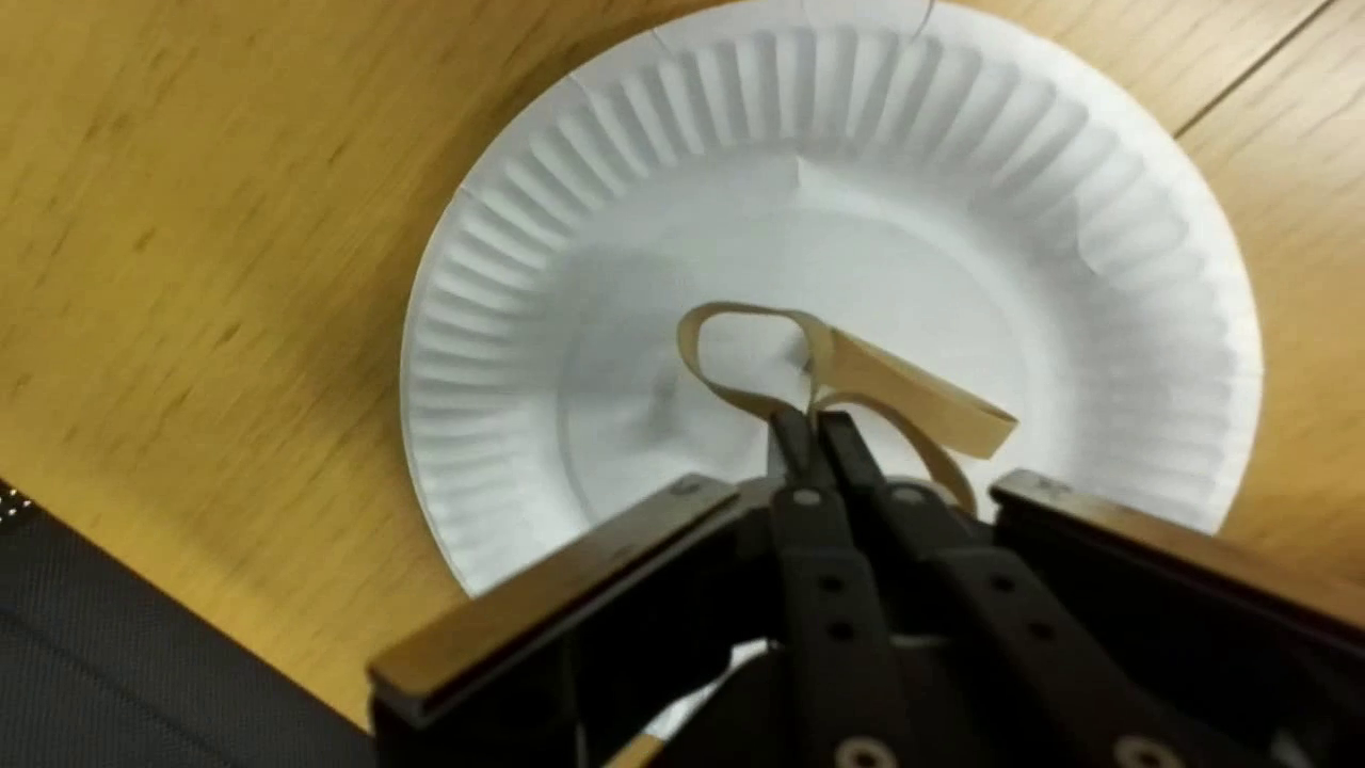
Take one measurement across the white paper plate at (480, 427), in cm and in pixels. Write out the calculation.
Real size ≈ 20.7 cm
Edges: (406, 315), (1234, 243)
Size in pixels = √((1234 - 406)² + (315 - 243)²) = 831 px
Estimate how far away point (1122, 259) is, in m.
0.192
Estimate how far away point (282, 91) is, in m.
0.209
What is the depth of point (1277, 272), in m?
0.194
